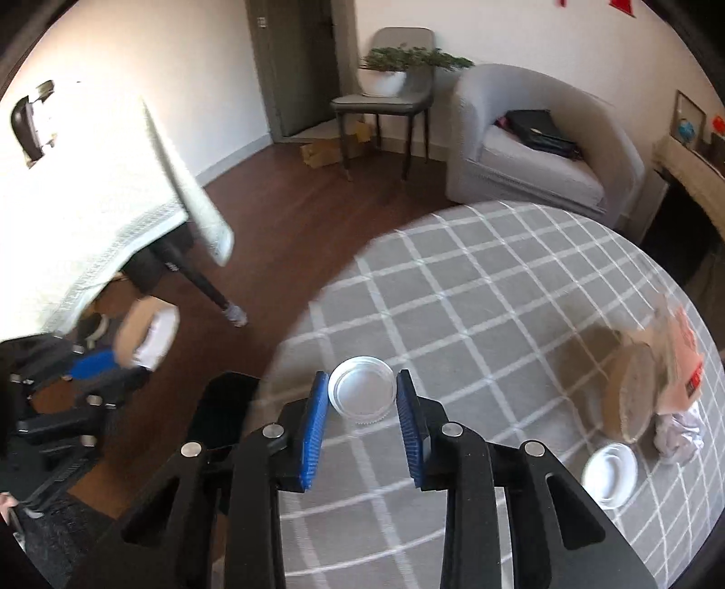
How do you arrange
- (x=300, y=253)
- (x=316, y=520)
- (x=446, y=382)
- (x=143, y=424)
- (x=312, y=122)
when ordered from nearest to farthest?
(x=316, y=520), (x=446, y=382), (x=143, y=424), (x=300, y=253), (x=312, y=122)

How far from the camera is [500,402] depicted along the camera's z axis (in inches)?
5.18

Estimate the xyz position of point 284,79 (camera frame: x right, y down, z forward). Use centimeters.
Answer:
(-61.1, -178.1, 158.7)

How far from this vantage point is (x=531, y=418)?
123mm

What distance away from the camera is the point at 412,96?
3.204 feet

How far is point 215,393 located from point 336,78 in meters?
2.759

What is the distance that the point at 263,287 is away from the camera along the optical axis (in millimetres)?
912

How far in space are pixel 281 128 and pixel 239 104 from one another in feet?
1.448

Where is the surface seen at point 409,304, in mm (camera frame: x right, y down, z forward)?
(30, -1, 175)

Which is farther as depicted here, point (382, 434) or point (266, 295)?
point (266, 295)

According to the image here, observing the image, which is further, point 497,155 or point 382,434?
point 497,155

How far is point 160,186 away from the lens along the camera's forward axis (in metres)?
0.370

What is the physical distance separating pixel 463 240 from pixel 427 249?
0.034 metres

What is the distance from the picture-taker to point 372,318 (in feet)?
0.562

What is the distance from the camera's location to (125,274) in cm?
86.8

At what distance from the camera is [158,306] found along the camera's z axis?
151 millimetres

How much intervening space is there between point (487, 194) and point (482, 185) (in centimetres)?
3.7
